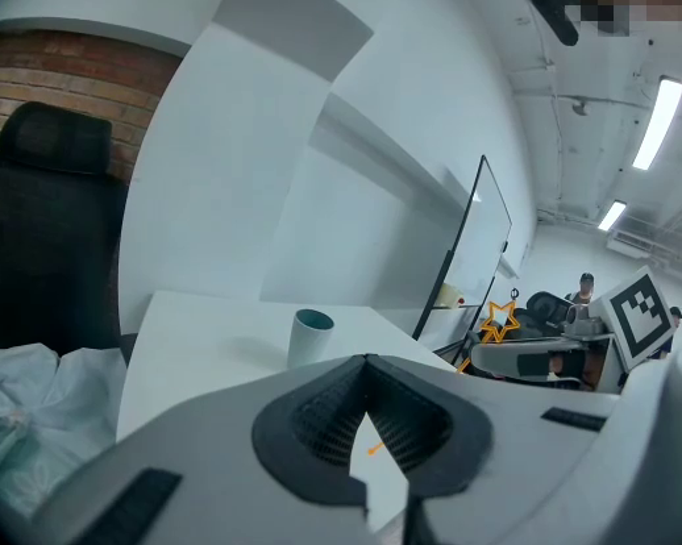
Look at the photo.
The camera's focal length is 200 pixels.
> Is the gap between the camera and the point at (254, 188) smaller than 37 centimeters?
No.
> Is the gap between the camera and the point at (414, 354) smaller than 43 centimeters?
No.
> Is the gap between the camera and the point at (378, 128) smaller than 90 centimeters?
Yes.
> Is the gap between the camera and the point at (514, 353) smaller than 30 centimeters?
Yes.
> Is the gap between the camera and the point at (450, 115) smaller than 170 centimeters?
Yes.
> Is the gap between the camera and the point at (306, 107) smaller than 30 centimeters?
No.
